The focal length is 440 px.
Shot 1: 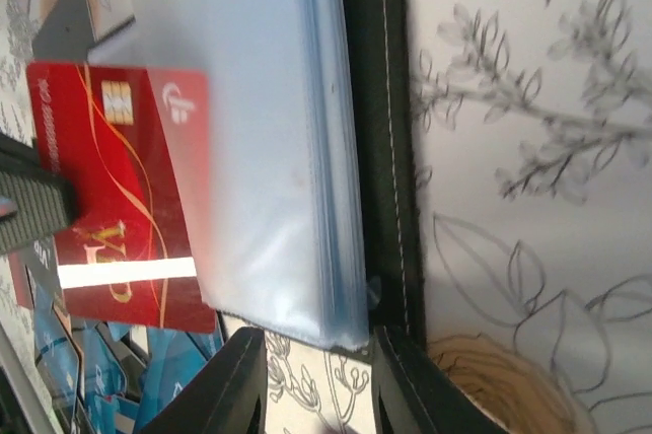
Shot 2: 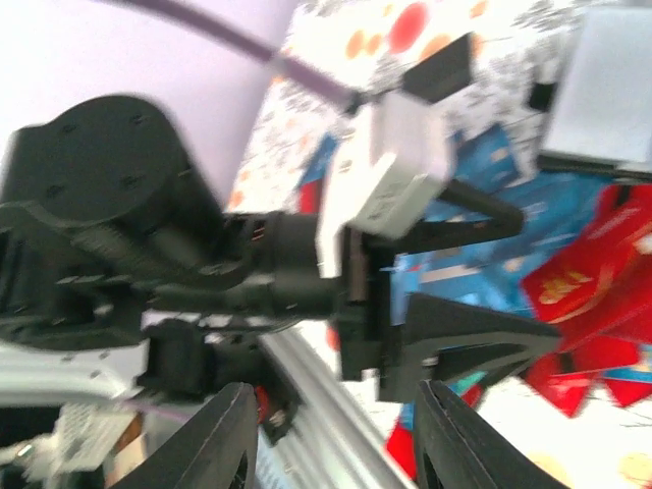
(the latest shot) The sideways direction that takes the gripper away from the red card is left.
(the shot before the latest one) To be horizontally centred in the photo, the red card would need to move right.
